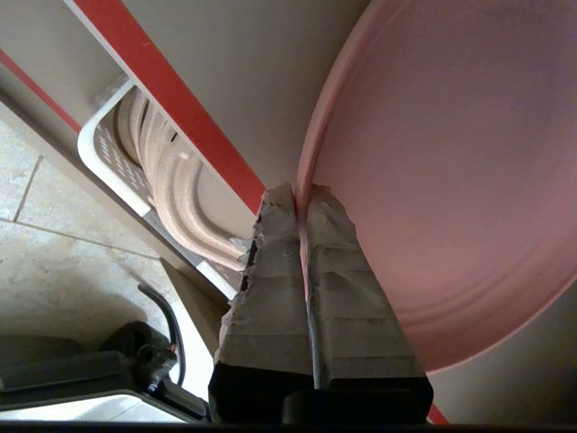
What's the depth to the white basket located at x=113, y=163 in mm? 315
Given 60 millimeters, is the spot at x=263, y=46 nearer the camera than that? no
How far off is the spot at x=122, y=26 from whoever took this picture in mm? 95
How far is the spot at x=437, y=380 from me, looking through this camera in mm? 259
